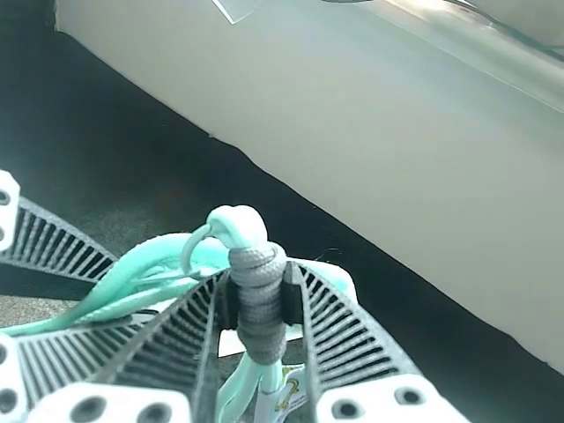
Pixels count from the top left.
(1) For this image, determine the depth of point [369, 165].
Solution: ~42.7 centimetres.
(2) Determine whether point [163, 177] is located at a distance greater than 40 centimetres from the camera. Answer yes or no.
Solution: Yes.
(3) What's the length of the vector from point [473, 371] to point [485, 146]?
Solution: ~25.6 centimetres.
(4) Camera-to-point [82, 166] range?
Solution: ~51.8 centimetres.
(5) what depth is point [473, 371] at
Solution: ~44.8 centimetres.
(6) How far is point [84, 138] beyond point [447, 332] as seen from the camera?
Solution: ~8.3 centimetres.
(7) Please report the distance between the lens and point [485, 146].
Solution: ~35.7 centimetres.
